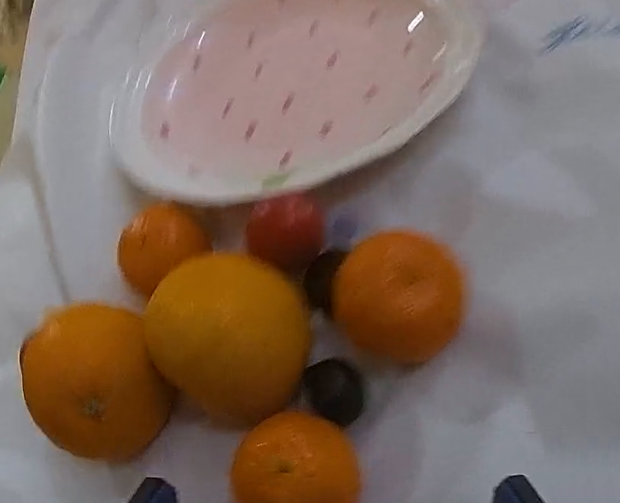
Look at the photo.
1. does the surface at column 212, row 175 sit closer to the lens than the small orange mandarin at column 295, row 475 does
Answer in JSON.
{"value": false}
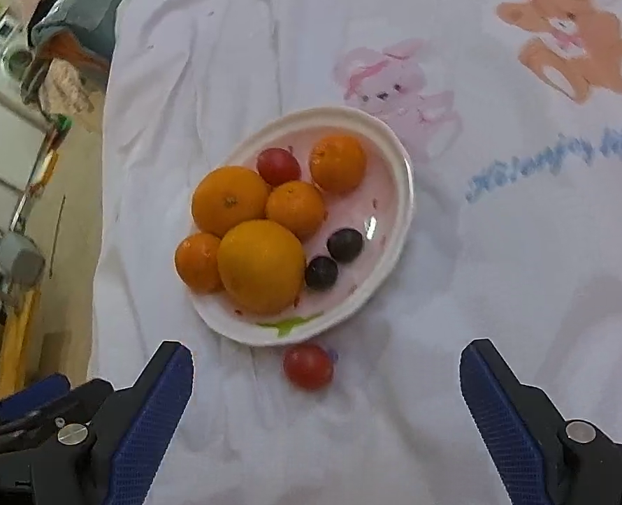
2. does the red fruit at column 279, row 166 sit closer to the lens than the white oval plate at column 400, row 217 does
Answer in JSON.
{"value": false}
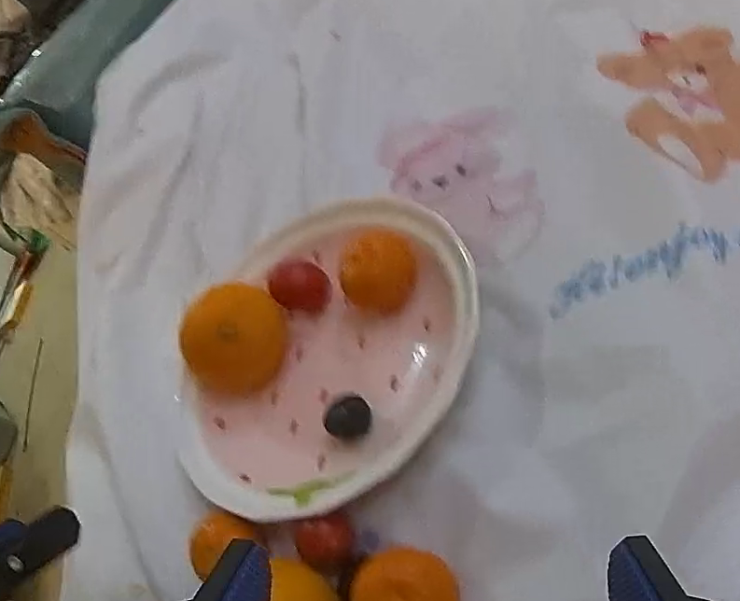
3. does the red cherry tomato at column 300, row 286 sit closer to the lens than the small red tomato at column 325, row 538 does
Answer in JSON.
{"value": false}
